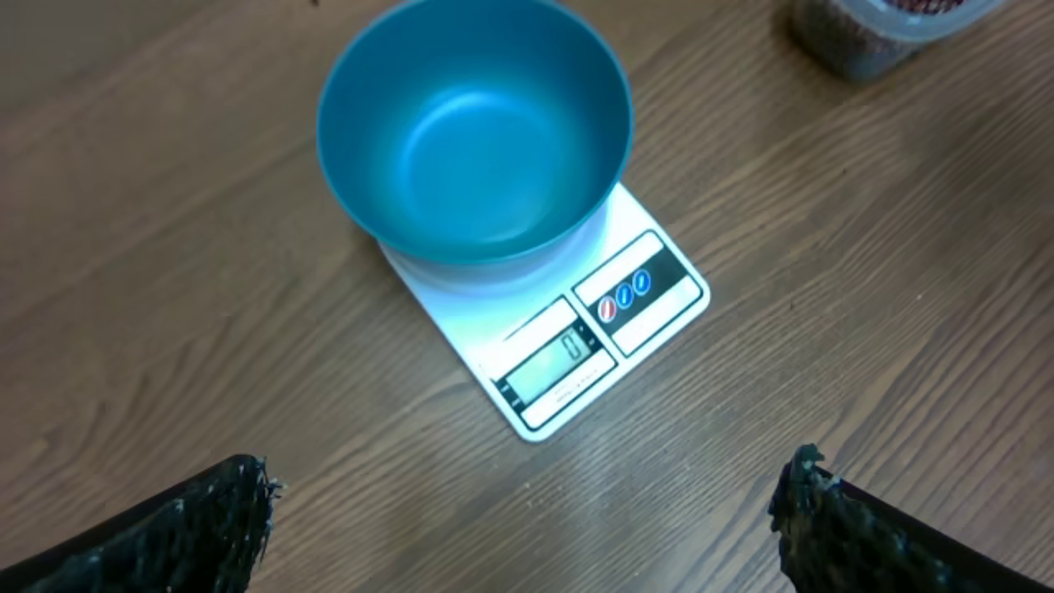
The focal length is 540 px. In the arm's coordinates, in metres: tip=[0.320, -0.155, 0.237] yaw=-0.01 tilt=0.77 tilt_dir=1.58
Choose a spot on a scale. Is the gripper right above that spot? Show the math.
Scale: at (554, 318)
Going straight down, the gripper lands at: (534, 477)
Error right in the picture ≈ 0.012 m
Error up in the picture ≈ 0.093 m
Picture right, in the arm's axes = (cos(yaw), sin(yaw)) = (cos(-0.01), sin(-0.01)) = (1.000, -0.010)
Picture up, in the arm's axes = (-sin(yaw), cos(yaw)) = (0.010, 1.000)
Move = error right × picture right + error up × picture up = 0.012 × (1.000, -0.010) + 0.093 × (0.010, 1.000) = (0.013, 0.093) m
New position = tip + move = (0.320, -0.155) + (0.013, 0.093) = (0.333, -0.062) m
Distance to move = √(0.013² + 0.093²) = 0.094 m
Lined up (within 0.02 m)? 0.094 ≥ 0.02, so no
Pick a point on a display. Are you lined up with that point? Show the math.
Display: at (562, 354)
Going straight down, the gripper lands at: (534, 477)
Error right in the picture ≈ 0.017 m
Error up in the picture ≈ 0.071 m
Picture right, in the arm's axes = (cos(yaw), sin(yaw)) = (cos(-0.01), sin(-0.01)) = (1.000, -0.010)
Picture up, in the arm's axes = (-sin(yaw), cos(yaw)) = (0.010, 1.000)
Move = error right × picture right + error up × picture up = 0.017 × (1.000, -0.010) + 0.071 × (0.010, 1.000) = (0.018, 0.071) m
New position = tip + move = (0.320, -0.155) + (0.018, 0.071) = (0.338, -0.084) m
Distance to move = √(0.018² + 0.071²) = 0.073 m
Lined up (within 0.02 m)? 0.073 ≥ 0.02, so no
